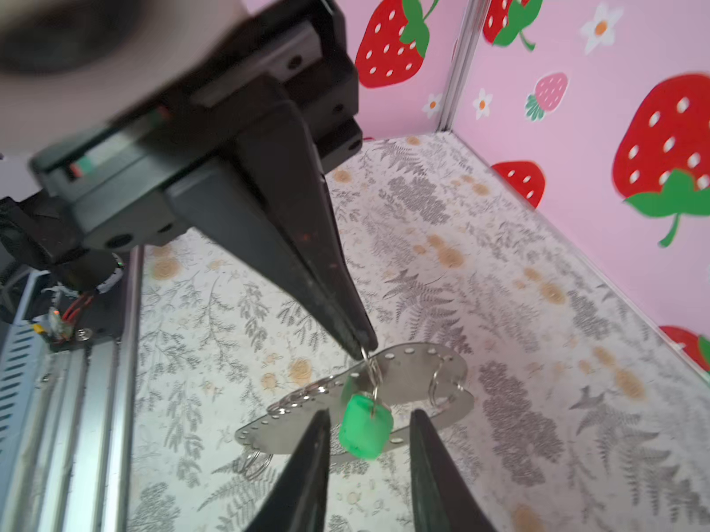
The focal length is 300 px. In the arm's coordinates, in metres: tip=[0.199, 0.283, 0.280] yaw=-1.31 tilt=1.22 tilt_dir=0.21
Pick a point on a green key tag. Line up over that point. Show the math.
Green key tag: pixel (364, 431)
Where the gripper would land: (353, 458)
Gap right in the image ~ 0.003 m
Gap up in the image ~ 0.007 m
Image right, in the arm's axes = (cos(yaw), sin(yaw)) = (cos(-1.31), sin(-1.31)) = (0.258, -0.966)
Image up, in the arm's axes = (-sin(yaw), cos(yaw)) = (0.966, 0.258)
Move = gap right * image right + gap up * image up = 0.003 * (0.258, -0.966) + 0.007 * (0.966, 0.258) = (0.008, -0.001) m
New position = tip + move = (0.199, 0.283) + (0.008, -0.001) = (0.207, 0.282) m
Length of the move = sqrt(0.008**2 + (-0.001)**2) = 0.008 m
Already lined up (within 0.02 m)? 0.008 < 0.02, so yes
